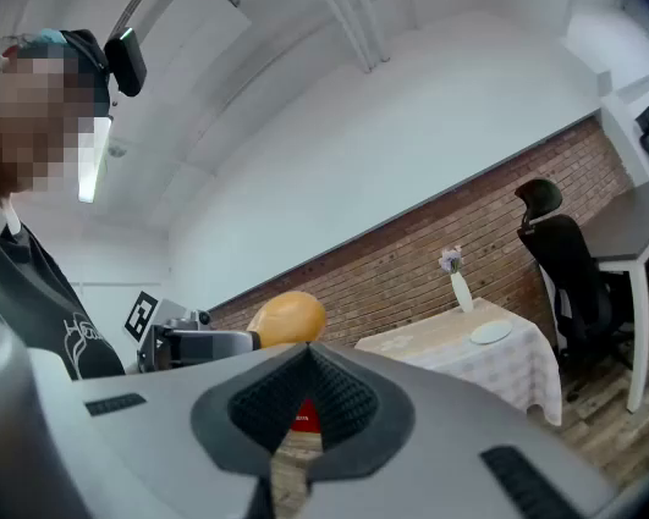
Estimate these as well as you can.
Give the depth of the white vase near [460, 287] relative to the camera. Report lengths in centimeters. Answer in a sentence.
The distance between the lens and the white vase near [460, 287] is 85 cm.
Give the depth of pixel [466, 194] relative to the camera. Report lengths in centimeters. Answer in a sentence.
The distance between the lens and pixel [466, 194] is 109 cm.
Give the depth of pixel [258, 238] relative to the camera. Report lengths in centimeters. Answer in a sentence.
The distance between the lens and pixel [258, 238] is 167 cm.
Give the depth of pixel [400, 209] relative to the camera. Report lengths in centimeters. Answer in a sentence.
The distance between the lens and pixel [400, 209] is 117 cm.
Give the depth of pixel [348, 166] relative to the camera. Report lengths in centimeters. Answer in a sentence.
The distance between the lens and pixel [348, 166] is 132 cm.
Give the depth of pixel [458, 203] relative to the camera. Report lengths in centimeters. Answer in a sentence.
The distance between the lens and pixel [458, 203] is 112 cm.
